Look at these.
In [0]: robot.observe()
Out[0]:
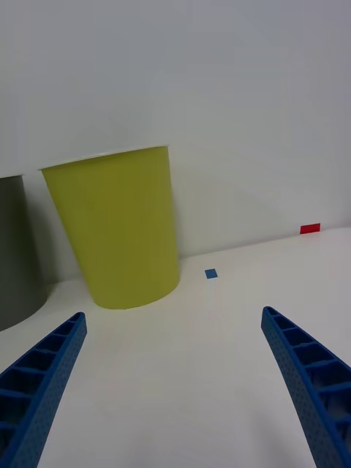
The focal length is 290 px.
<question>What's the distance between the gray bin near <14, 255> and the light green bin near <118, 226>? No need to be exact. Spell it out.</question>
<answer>eighteen centimetres</answer>
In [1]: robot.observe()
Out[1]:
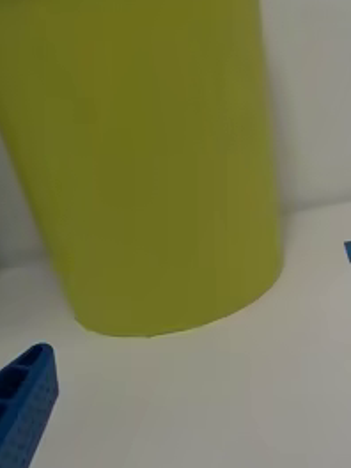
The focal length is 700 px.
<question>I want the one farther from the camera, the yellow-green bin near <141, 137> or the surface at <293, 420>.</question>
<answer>the yellow-green bin near <141, 137></answer>
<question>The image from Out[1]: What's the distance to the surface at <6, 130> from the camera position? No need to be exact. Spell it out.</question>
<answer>forty-five centimetres</answer>
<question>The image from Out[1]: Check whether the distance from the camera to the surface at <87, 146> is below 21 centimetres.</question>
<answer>no</answer>
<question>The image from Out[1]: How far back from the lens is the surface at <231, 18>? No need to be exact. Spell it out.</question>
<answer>forty-one centimetres</answer>
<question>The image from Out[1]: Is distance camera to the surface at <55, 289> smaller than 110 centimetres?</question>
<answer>yes</answer>
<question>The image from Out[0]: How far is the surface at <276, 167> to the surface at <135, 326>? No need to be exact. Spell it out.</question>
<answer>forty-two centimetres</answer>
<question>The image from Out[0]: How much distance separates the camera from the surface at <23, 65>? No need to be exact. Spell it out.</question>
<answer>forty-nine centimetres</answer>
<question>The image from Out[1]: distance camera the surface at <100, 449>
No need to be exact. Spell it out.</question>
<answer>thirty-seven centimetres</answer>
